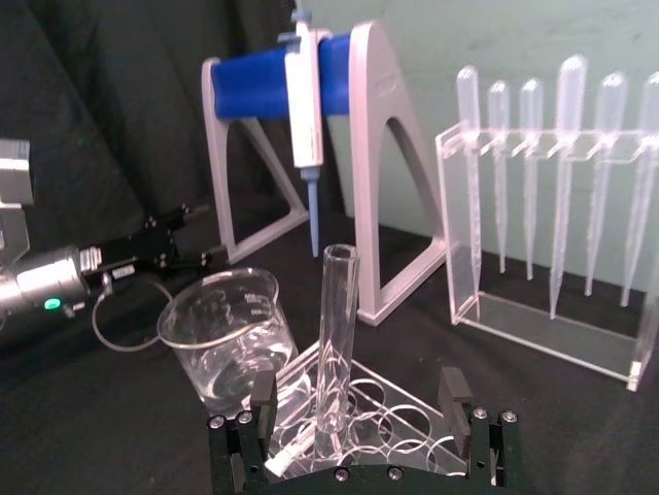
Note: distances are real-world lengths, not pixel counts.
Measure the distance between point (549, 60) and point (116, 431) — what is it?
2.417ft

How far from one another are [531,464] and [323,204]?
0.88 meters

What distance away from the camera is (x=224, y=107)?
527 millimetres

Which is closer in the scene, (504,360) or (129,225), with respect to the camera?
(504,360)

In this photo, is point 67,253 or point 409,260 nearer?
point 67,253

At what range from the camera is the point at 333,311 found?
20.9 centimetres

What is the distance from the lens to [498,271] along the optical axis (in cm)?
45.2

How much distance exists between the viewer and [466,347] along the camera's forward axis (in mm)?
373

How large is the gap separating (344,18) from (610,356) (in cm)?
78.1

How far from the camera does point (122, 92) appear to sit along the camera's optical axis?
2.533 feet

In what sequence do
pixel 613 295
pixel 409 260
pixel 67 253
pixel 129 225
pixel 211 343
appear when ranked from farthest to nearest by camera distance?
pixel 129 225 → pixel 409 260 → pixel 67 253 → pixel 613 295 → pixel 211 343

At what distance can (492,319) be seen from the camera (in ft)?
1.27

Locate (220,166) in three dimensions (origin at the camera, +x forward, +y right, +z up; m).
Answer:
(0.568, -0.151, 0.115)

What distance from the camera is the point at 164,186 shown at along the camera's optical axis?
874 mm

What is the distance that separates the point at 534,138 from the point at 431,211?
0.20 meters

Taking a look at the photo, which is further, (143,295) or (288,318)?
(143,295)

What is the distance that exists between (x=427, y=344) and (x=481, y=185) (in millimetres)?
508

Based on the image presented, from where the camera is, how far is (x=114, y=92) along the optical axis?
76.6 centimetres

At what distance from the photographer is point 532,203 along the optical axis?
12.16 inches

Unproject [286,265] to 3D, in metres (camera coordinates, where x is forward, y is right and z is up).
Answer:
(0.579, -0.060, -0.024)

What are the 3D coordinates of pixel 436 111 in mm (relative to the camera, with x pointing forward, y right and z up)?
(786, 209, 265)

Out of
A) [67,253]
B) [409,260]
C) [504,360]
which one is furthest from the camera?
[409,260]

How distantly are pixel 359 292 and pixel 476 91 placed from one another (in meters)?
0.22
